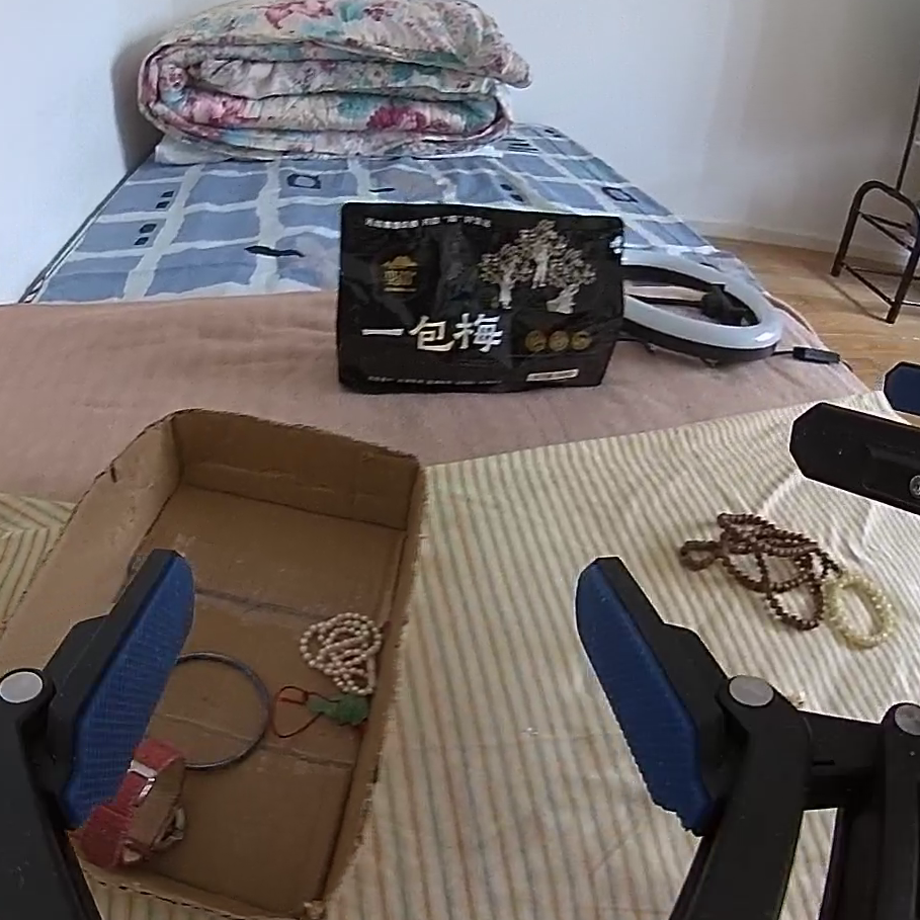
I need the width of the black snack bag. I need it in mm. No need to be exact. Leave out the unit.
146

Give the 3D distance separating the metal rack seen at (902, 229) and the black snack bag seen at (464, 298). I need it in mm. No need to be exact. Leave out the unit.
2055

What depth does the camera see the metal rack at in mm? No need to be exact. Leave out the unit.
1507

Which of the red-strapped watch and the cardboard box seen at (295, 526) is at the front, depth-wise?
red-strapped watch

